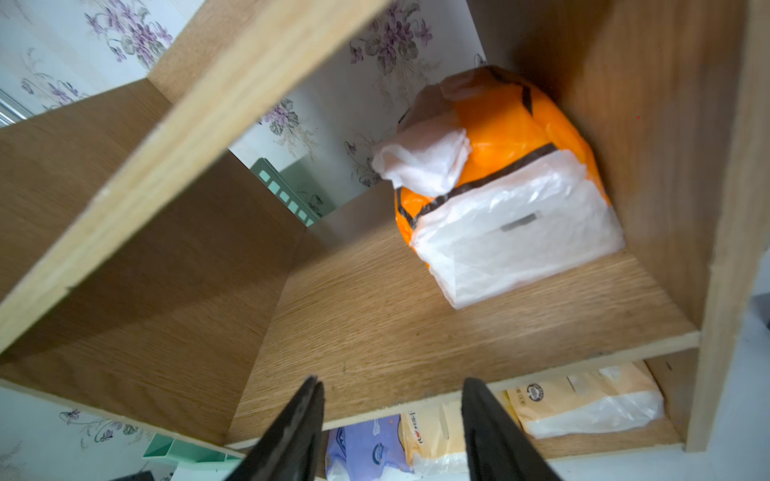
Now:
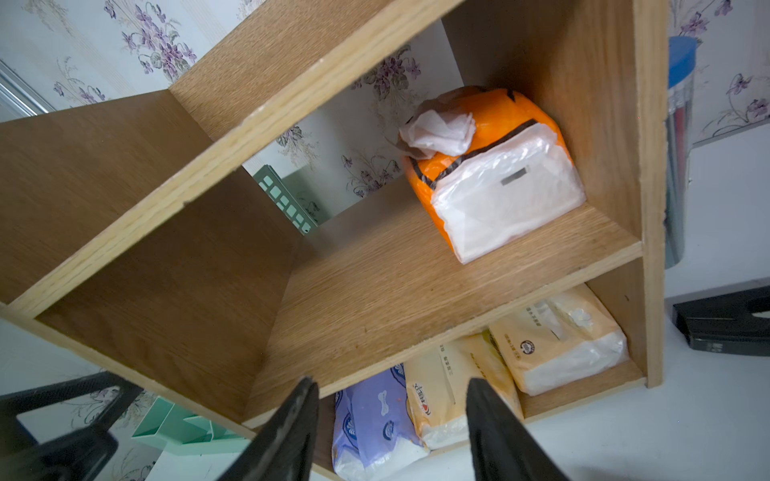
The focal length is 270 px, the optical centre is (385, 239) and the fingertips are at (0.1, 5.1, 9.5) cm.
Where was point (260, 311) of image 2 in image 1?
[251, 321]
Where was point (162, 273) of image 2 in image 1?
[135, 297]
